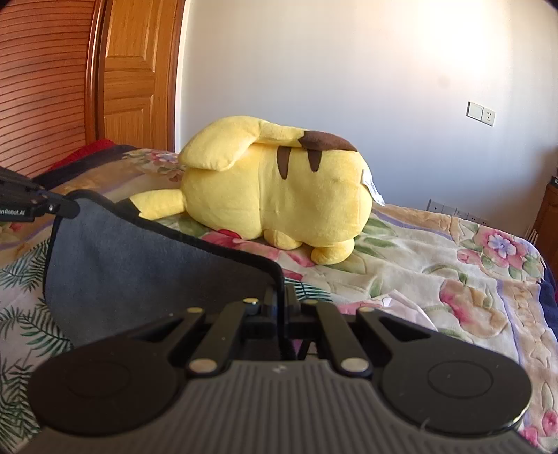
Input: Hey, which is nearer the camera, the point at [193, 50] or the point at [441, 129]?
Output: point at [441, 129]
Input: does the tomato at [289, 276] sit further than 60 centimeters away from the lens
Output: not in view
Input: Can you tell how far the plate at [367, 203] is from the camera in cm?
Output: no plate in this image
